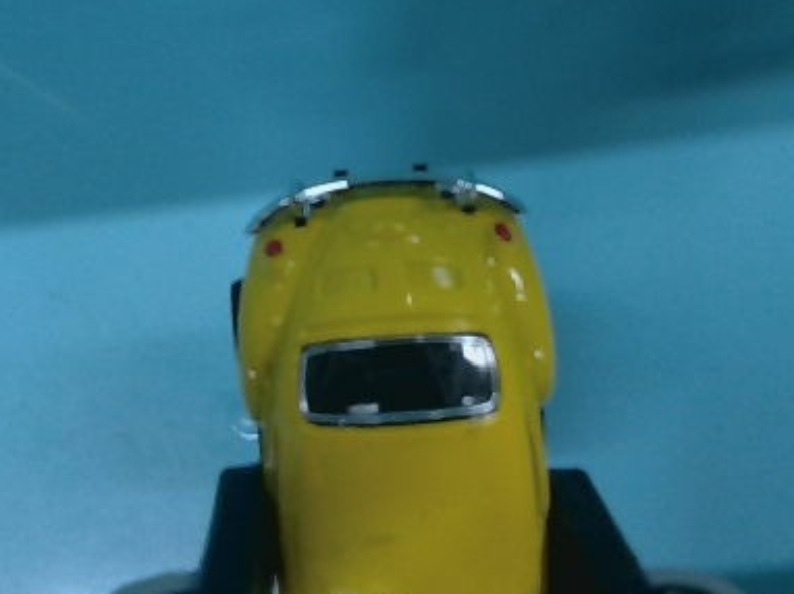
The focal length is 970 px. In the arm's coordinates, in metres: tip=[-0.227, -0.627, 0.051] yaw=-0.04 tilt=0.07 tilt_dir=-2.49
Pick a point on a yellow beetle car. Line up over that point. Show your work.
Yellow beetle car: pixel (395, 341)
Where the gripper would land: (403, 524)
Error right in the image ≈ -0.001 m
Error up in the image ≈ 0.038 m
Image right, in the arm's axes = (cos(yaw), sin(yaw)) = (cos(-0.04), sin(-0.04)) = (0.999, -0.040)
Image up, in the arm's axes = (-sin(yaw), cos(yaw)) = (0.040, 0.999)
Move = error right × image right + error up × image up = -0.001 × (0.999, -0.040) + 0.038 × (0.040, 0.999) = (0.001, 0.038) m
New position = tip + move = (-0.227, -0.627) + (0.001, 0.038) = (-0.226, -0.589) m
Distance to move = √(0.001² + 0.038²) = 0.038 m
Lined up already (within 0.02 m)? 0.038 ≥ 0.02, so no
